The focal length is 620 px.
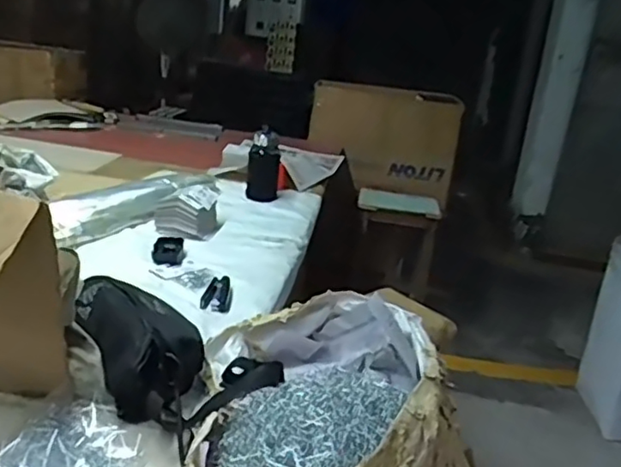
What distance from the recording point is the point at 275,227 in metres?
1.485

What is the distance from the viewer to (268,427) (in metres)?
0.615

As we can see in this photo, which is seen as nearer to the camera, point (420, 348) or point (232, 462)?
point (232, 462)

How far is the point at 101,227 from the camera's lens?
1268mm

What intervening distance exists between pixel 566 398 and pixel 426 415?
2.227 m

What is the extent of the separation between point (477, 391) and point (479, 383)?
0.089 m

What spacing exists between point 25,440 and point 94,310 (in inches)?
7.72

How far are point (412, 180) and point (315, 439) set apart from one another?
7.573 ft

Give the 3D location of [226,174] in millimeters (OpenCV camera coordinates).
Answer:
(-251, -176, 1875)

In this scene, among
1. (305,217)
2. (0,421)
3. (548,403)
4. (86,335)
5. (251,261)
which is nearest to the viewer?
(0,421)

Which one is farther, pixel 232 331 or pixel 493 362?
pixel 493 362

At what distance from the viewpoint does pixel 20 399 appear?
2.368ft

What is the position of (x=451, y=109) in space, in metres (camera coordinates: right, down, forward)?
(0.595, -0.522, 2.631)

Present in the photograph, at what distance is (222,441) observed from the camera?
2.053ft

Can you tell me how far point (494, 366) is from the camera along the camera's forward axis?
2.665 meters

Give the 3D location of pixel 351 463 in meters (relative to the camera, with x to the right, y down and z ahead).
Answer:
(0.037, 0.206, 0.560)

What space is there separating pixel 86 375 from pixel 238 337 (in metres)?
0.207

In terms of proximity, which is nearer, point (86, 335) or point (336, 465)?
point (336, 465)

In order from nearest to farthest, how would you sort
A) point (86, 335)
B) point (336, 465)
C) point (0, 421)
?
point (336, 465), point (0, 421), point (86, 335)

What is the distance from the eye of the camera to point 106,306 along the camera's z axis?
2.572 ft

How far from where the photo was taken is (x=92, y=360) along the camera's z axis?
2.392 feet

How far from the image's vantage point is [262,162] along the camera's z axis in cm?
163.9

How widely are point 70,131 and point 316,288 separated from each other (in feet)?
3.672
